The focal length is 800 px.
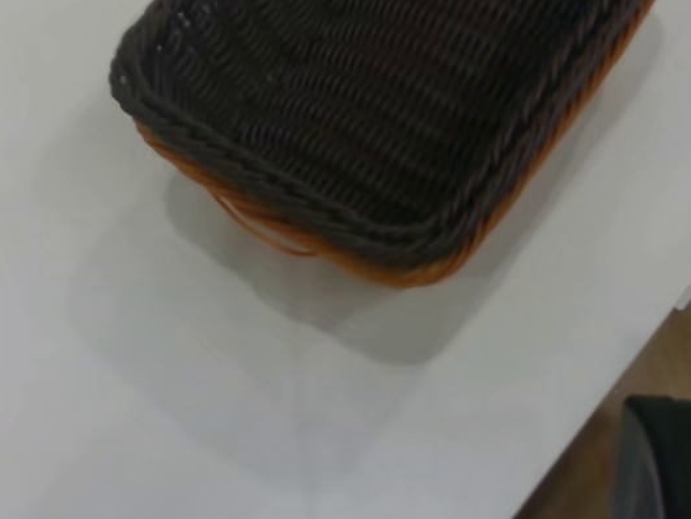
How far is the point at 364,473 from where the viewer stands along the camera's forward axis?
41.9 cm

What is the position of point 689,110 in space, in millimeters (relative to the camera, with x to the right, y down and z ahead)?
(200, -87, 466)

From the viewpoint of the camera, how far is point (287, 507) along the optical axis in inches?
16.07

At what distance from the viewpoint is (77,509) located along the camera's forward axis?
0.412m

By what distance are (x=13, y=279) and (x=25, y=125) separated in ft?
0.329

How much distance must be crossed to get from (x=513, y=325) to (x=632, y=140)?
5.15 inches

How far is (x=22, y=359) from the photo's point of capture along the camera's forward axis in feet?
1.448

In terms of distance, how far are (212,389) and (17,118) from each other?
213 mm

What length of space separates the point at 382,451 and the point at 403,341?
61mm

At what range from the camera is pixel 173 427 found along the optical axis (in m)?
0.426

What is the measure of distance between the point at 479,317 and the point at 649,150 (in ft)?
0.458

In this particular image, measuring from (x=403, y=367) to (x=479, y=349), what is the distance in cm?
4.3

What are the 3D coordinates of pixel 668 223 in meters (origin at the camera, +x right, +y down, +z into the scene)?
(0.180, -0.020, 0.444)

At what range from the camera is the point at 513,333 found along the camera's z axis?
437 millimetres

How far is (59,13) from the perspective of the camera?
0.525 m

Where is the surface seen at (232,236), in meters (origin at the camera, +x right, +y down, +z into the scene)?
(-0.065, -0.013, 0.466)

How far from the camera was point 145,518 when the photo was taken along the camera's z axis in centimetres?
41.0

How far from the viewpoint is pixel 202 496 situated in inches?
16.23
